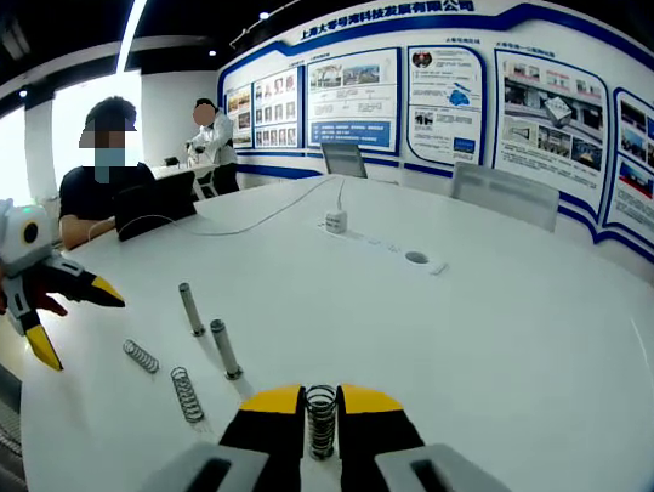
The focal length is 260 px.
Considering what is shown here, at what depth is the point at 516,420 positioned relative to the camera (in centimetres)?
13.0

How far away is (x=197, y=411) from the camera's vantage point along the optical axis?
5.73 inches

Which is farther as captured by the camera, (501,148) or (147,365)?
(501,148)

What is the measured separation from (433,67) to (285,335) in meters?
2.235

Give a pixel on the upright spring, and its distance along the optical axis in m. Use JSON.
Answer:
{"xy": [322, 422], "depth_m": 0.107}

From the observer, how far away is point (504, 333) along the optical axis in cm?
23.1

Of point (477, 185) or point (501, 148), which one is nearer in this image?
point (477, 185)

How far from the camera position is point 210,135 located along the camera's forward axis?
7.067 ft

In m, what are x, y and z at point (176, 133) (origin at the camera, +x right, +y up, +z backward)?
(-2.443, 1.910, -3.392)

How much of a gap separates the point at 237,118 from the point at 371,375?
433.0cm

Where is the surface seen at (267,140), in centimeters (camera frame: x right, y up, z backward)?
(-80.8, 146.8, -326.0)

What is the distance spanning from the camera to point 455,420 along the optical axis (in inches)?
5.72

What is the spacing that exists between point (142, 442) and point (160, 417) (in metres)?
0.030

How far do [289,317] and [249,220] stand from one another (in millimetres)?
349

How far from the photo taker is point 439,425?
0.144 m

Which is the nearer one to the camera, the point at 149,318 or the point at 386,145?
the point at 149,318

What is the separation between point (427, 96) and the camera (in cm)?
172.2

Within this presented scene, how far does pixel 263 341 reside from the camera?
0.230 meters
